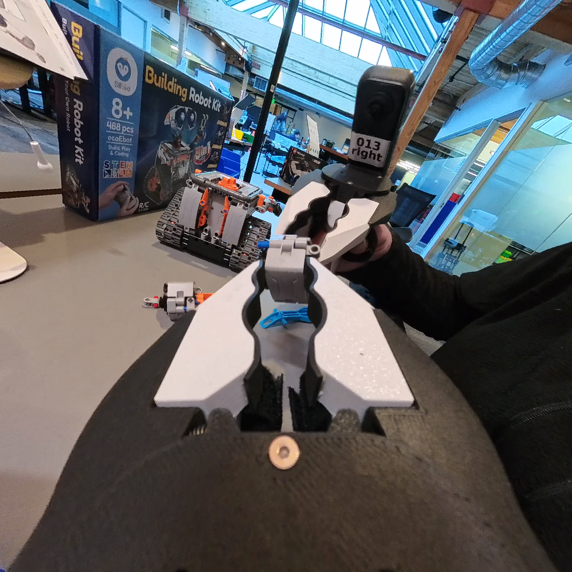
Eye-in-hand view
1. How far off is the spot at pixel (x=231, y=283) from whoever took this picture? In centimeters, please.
10.9cm
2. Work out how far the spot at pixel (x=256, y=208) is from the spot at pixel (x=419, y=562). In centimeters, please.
36.8cm
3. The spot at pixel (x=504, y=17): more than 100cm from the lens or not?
yes
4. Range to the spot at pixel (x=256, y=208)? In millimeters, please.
362mm
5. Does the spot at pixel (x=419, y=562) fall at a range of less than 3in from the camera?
yes
